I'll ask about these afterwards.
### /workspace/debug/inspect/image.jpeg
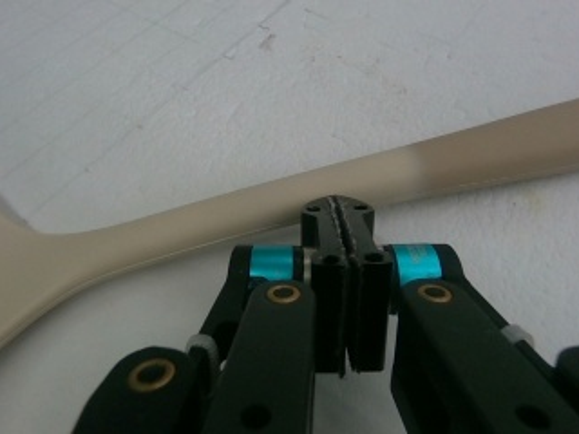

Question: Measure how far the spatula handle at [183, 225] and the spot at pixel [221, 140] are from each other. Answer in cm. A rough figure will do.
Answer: 4 centimetres

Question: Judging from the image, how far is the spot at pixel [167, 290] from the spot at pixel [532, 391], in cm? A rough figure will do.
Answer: The distance is about 9 centimetres.

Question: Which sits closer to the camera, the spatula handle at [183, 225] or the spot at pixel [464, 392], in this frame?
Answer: The spot at pixel [464, 392] is closest.

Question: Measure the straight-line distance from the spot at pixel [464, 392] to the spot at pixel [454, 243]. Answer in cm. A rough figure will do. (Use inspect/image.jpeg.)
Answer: approx 7 centimetres

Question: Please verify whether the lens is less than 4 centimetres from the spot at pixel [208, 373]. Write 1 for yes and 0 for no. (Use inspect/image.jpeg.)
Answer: 0

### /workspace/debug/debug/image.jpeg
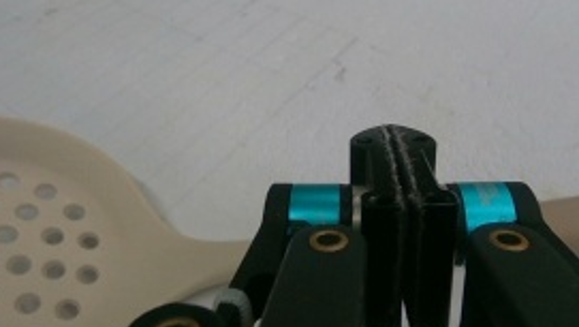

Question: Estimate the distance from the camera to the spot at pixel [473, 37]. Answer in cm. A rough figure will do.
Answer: 25 centimetres from the camera.

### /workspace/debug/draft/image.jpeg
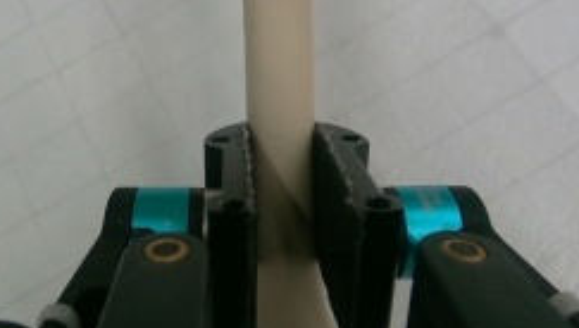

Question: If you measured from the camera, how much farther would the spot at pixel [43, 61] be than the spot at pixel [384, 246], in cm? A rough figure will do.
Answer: Around 8 centimetres deeper.

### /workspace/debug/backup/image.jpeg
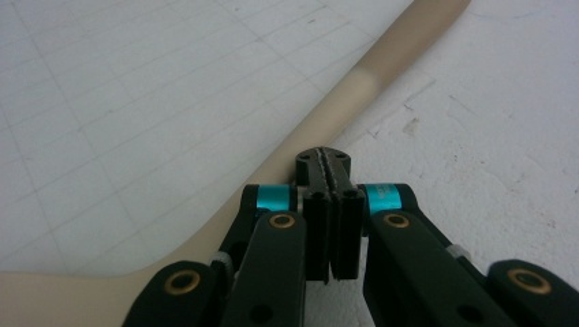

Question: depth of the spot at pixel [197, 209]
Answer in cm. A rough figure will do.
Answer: 11 centimetres or so.

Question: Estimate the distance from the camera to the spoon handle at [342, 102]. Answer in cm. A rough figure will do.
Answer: It's 11 centimetres away.

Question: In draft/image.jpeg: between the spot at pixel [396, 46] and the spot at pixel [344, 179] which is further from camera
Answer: It's the spot at pixel [396, 46].

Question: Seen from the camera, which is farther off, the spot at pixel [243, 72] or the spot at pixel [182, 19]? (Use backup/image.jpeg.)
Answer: The spot at pixel [182, 19] is further.

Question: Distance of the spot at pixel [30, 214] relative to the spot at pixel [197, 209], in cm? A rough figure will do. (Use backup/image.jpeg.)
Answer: Just about 6 centimetres.

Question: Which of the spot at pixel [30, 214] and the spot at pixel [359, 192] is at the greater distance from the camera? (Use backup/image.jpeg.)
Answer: the spot at pixel [30, 214]

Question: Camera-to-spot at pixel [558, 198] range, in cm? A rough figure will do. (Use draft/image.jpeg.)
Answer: I'd estimate 14 centimetres.

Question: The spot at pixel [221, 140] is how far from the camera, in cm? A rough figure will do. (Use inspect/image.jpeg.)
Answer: About 14 centimetres.

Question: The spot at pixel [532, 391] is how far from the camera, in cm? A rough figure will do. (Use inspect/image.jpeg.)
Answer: Around 5 centimetres.

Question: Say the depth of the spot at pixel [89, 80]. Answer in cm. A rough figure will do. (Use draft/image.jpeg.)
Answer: The spot at pixel [89, 80] sits about 15 centimetres away.

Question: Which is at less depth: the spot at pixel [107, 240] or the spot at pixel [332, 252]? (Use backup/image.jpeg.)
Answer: The spot at pixel [332, 252], by the look of it.

